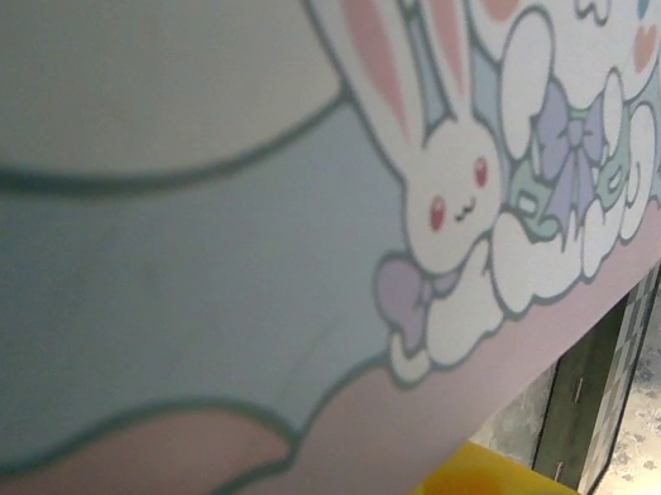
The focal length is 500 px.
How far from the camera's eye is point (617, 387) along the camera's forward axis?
45.6cm

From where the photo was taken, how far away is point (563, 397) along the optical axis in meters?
0.420

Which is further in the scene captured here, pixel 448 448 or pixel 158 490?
pixel 448 448

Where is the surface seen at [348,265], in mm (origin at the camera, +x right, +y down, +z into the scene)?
(2, 2, 51)

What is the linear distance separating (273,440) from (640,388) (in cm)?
71.1

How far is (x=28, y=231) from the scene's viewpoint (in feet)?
0.114

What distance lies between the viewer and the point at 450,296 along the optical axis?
6.1 centimetres

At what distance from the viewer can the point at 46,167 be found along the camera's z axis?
0.035 metres

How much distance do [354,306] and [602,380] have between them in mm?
429

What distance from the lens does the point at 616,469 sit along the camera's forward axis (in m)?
0.622

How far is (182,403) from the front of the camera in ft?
0.139

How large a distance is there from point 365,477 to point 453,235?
0.099 ft

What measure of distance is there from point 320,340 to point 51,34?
34 millimetres

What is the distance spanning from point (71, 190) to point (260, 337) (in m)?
0.020

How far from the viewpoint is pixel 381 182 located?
0.052 m

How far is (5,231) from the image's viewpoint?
34mm

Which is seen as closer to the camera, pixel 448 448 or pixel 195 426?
pixel 195 426

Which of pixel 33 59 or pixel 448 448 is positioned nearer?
pixel 33 59

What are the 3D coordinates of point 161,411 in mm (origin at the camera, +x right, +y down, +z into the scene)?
(-14, 14, 41)

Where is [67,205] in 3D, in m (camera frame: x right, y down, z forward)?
(-0.019, -0.003, 0.036)
